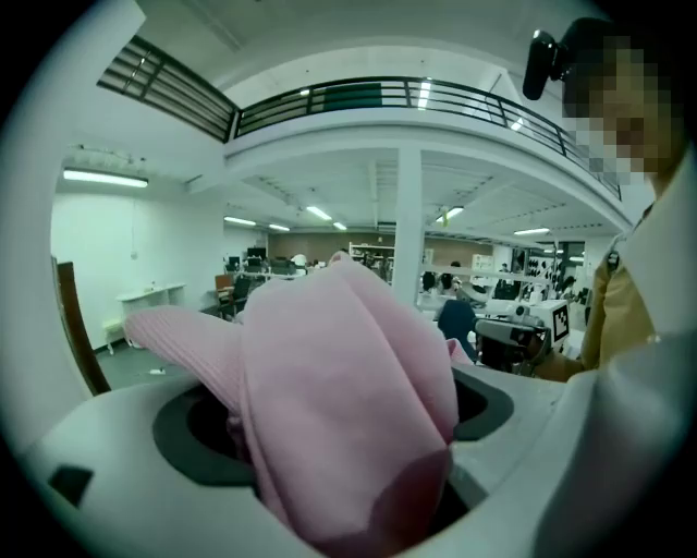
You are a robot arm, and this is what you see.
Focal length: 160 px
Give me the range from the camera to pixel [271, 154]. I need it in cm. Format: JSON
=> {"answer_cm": 168.1}
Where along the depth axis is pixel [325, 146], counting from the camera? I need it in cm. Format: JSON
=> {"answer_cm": 155.9}
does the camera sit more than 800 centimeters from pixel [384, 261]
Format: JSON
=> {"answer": false}
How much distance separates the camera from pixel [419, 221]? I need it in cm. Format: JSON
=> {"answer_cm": 155.7}
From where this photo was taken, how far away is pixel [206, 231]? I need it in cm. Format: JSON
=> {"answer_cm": 277.1}
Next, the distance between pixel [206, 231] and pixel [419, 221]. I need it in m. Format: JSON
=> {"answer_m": 3.954}
